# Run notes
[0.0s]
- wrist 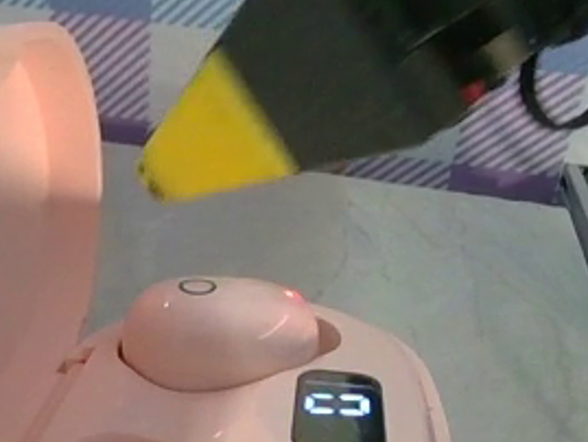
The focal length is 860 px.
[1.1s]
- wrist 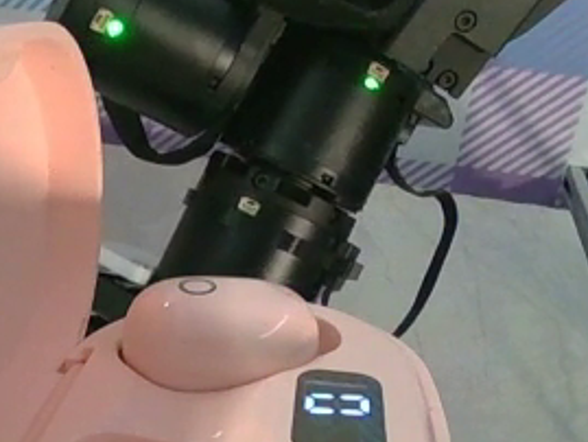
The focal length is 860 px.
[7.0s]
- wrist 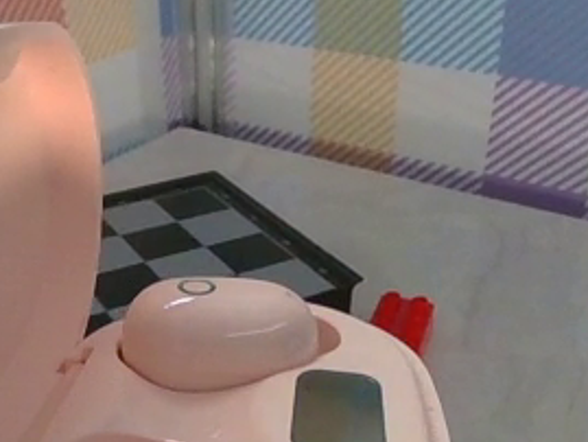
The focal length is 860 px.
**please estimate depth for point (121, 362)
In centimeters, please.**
approx. 8.7 cm

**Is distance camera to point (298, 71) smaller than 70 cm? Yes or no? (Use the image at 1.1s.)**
yes

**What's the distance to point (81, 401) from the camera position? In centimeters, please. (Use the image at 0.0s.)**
approx. 7.9 cm

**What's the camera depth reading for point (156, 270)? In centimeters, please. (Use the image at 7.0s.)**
approx. 49.4 cm

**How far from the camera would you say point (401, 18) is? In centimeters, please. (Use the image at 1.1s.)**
approx. 25.7 cm

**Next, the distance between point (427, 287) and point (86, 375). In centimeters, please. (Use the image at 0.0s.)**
approx. 47.1 cm

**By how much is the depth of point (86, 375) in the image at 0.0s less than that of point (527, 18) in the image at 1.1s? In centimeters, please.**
18.0 cm

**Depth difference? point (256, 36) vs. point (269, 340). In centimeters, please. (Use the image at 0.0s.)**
approx. 11.5 cm

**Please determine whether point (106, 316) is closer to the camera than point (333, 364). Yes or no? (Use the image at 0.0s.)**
no

